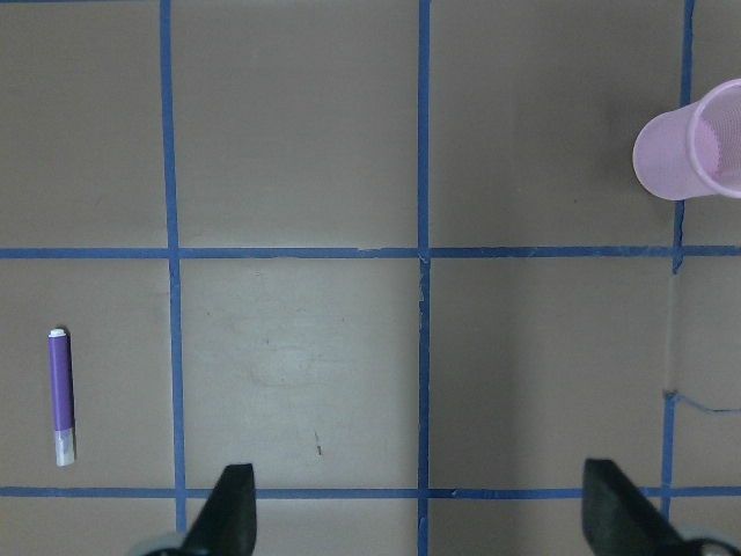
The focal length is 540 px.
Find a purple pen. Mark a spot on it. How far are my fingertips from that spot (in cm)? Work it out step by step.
Where the fingertips would meet: pixel (415, 472), depth ≈ 16.0 cm
Purple pen: pixel (63, 404), depth ≈ 52.5 cm
Forward = object depth - fingertip depth = 52.5 - 16.0 = 36.5 cm
Right of the fingertips ≈ -31.9 cm
Down from the fingertips ≈ 6.7 cm
Total distance = sqrt(forward^2 + right^2 + down^2) = sqrt(36.5^2 + (-31.9)^2 + 6.7^2) = 48.9 cm
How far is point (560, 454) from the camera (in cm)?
52.7
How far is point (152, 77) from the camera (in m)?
0.50
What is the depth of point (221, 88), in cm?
49.7
